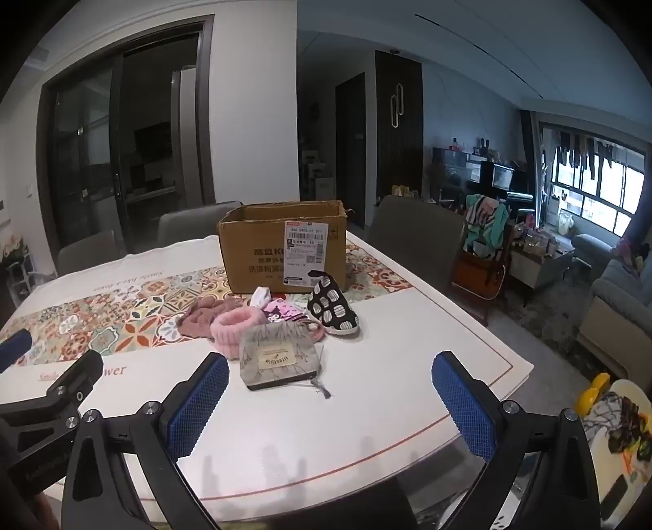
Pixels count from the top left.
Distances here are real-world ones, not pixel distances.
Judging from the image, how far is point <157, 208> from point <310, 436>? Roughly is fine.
About 368 centimetres

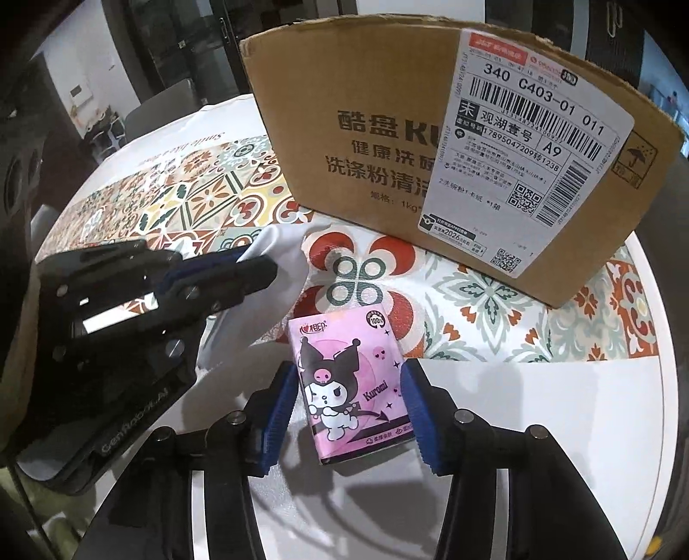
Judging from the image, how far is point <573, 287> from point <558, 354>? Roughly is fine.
About 5 centimetres

